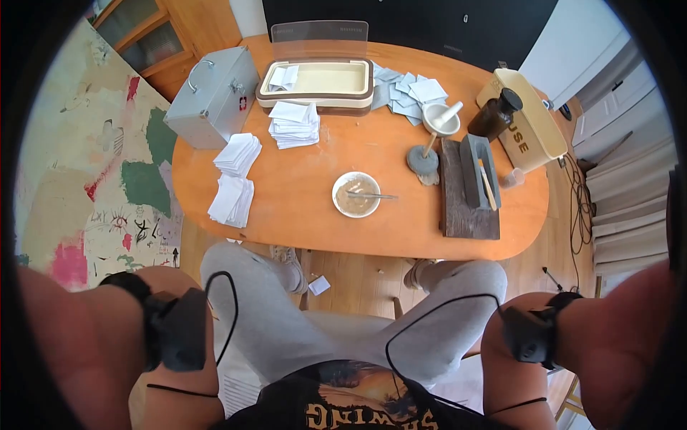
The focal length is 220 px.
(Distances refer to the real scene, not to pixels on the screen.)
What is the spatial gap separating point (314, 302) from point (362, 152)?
83.0 centimetres

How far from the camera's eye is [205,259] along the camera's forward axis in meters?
0.357

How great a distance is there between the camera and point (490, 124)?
0.430 m

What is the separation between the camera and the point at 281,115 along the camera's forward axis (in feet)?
1.358

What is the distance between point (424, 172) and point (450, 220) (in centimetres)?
12.1

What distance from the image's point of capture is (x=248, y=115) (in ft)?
1.608

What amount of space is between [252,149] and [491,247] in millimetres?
606

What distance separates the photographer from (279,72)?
44.6 centimetres

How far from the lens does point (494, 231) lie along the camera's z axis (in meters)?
0.415

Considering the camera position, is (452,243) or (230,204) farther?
(452,243)

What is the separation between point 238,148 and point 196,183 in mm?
163

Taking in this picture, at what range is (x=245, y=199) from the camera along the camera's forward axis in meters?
0.423

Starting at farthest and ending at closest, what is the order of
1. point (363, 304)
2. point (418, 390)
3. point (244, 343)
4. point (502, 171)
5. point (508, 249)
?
point (363, 304)
point (502, 171)
point (508, 249)
point (244, 343)
point (418, 390)

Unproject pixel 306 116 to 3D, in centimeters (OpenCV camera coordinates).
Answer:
(-9.2, -22.6, 43.2)

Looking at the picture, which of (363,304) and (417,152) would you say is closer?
(417,152)

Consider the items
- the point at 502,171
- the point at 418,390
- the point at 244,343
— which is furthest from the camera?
the point at 502,171

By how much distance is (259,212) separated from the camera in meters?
0.449

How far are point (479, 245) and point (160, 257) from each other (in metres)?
1.452

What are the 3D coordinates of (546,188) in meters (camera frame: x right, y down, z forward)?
(0.638, -0.104, 0.488)

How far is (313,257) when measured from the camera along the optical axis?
107.1cm

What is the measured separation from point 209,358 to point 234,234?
29.8 cm

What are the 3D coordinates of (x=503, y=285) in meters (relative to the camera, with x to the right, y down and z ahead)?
(0.312, 0.130, 0.351)

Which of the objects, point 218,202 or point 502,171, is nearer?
point 218,202
